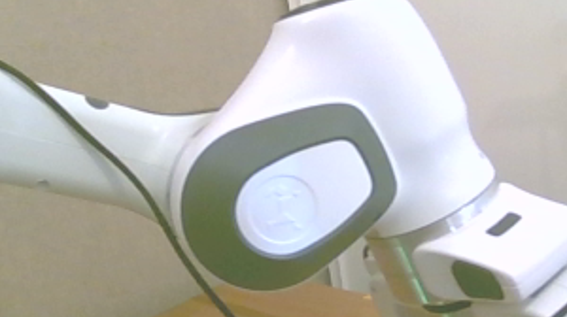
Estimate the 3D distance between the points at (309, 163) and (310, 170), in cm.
0.4
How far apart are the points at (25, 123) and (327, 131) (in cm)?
18.3
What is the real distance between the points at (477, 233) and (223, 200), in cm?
13.7
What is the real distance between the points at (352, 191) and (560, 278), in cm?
11.8
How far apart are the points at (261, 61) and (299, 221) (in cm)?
9.0
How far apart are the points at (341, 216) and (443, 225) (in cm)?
6.6
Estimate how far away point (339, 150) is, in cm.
36.4
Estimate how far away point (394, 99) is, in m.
0.385
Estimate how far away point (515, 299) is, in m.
0.373
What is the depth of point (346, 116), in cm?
36.9
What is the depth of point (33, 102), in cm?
42.3
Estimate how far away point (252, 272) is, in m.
0.364
